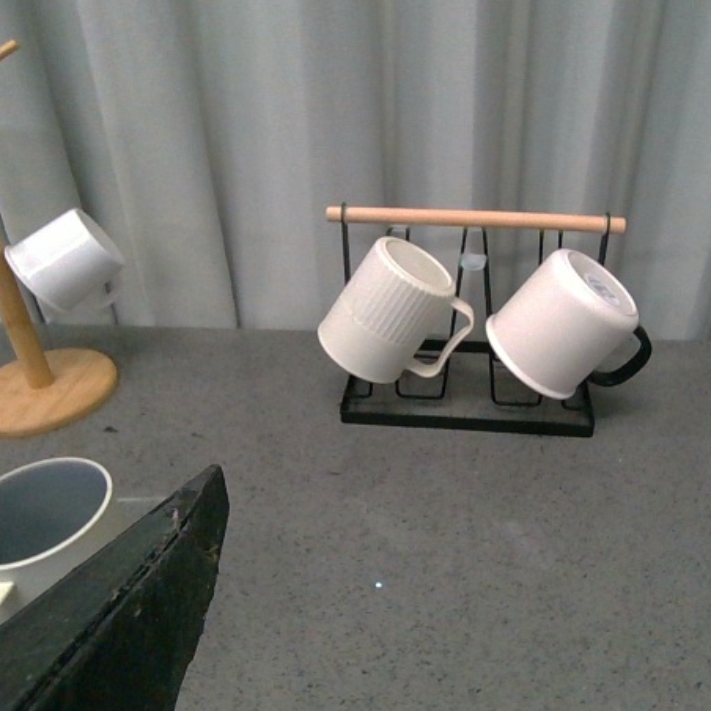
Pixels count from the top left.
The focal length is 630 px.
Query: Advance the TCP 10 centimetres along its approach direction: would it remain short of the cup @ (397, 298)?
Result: Yes
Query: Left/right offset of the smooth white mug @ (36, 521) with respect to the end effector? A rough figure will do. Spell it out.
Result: Twenty-five centimetres to the left
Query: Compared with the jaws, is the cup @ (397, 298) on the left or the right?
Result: Left
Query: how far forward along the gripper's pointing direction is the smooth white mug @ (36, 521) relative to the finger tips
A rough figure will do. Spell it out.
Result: Twenty centimetres
